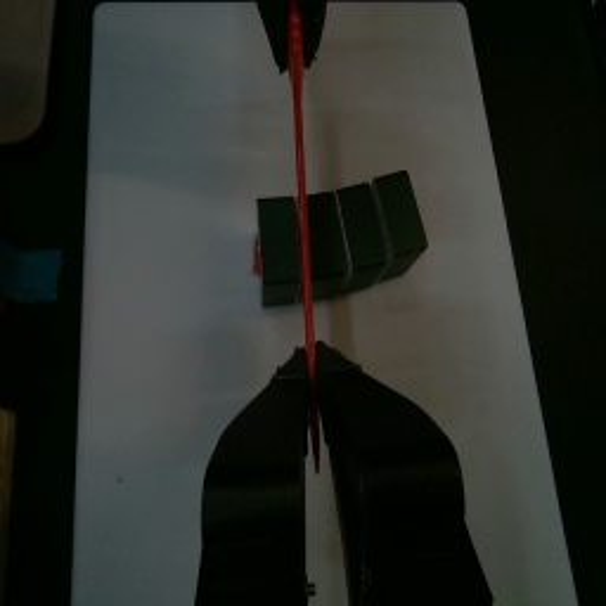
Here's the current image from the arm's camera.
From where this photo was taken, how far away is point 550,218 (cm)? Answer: Around 23 centimetres.
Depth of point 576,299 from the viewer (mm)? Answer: Around 223 millimetres.
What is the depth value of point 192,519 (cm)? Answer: Around 19 centimetres.
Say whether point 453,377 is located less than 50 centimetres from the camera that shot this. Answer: Yes.
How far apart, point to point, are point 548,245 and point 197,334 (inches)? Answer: Around 9 inches.
